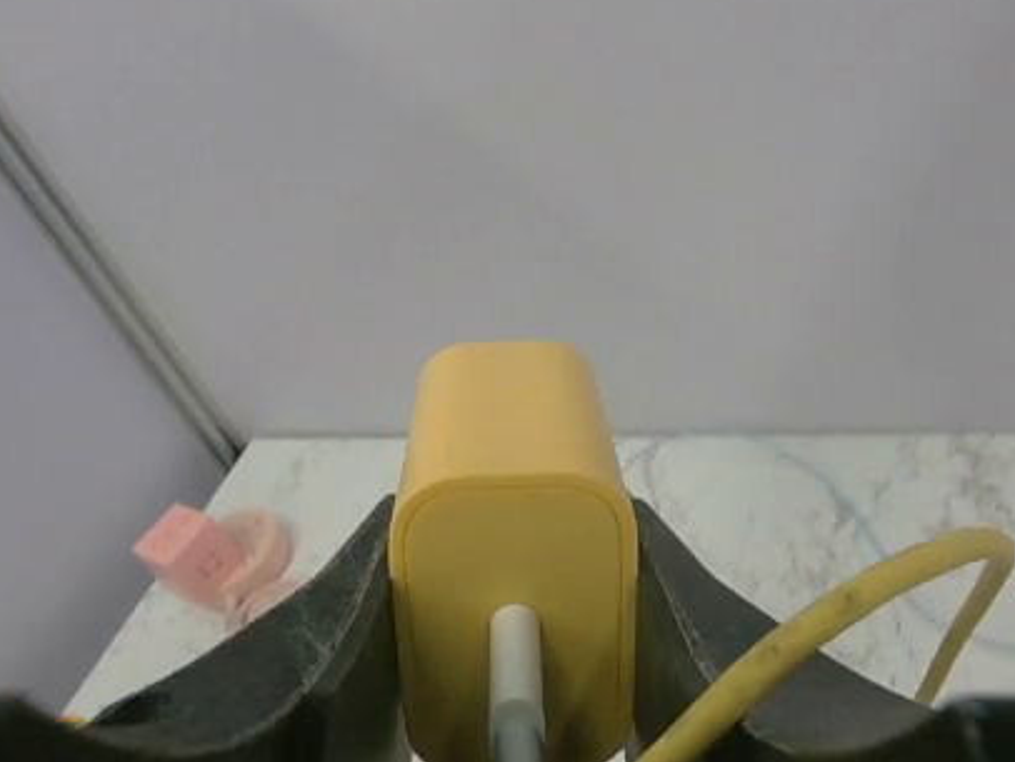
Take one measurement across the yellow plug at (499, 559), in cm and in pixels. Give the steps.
Actual size ≈ 2.8 cm
Endpoints: (391, 559), (636, 559)
Apparent size = 636 − 391 = 245 px
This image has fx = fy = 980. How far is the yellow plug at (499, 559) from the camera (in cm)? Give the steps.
Distance from the camera = focal length × actual size ÷ apparent size = 980 × 2.8 ÷ 245 = 11.2 cm
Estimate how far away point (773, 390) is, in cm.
80.8
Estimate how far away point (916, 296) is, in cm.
70.1
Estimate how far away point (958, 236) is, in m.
0.66
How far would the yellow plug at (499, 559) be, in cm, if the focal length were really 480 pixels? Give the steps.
Distance from the camera = focal length × actual size ÷ apparent size = 480 × 2.8 ÷ 245 = 5.5 cm
